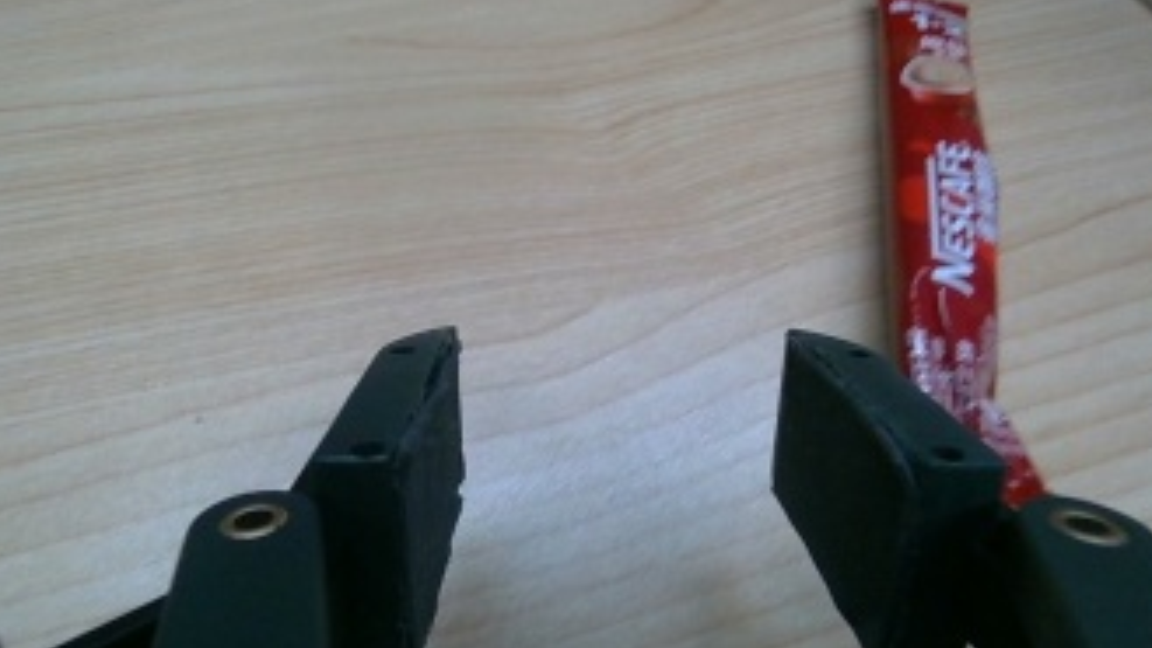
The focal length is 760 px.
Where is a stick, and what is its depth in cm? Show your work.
Location: (954, 243)
Opposite edges: (889, 248), (997, 232)
Span in the image = sqrt((997 - 889)^2 + (248 - 232)^2) = 109 px
Physical span: about 2.0 cm
Distance = focal length * physical span / span in the image = 760 * 2.0 / 109 = 13.9 cm
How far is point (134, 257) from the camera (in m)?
0.150
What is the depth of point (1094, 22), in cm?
20.6
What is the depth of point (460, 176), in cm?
16.5
